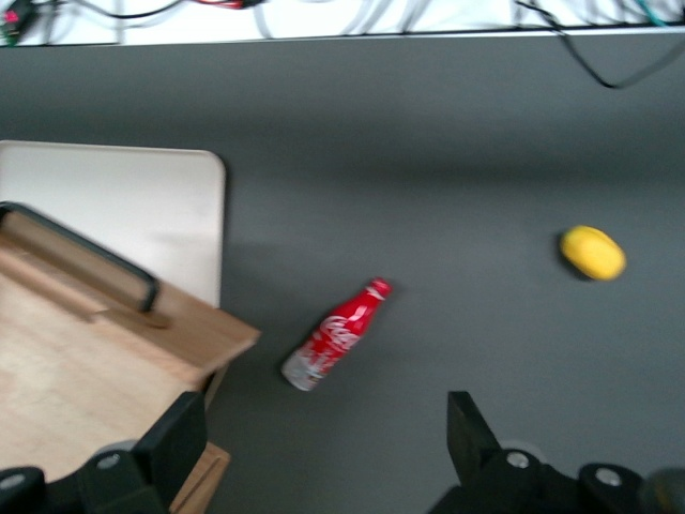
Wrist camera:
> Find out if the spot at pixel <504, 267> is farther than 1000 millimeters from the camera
no
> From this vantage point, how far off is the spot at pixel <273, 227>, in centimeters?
61 centimeters
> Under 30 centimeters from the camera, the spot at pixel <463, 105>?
no
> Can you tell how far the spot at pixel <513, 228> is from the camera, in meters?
0.58 meters
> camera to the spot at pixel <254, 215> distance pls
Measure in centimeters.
61 centimeters
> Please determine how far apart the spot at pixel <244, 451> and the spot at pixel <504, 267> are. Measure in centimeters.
48 centimeters
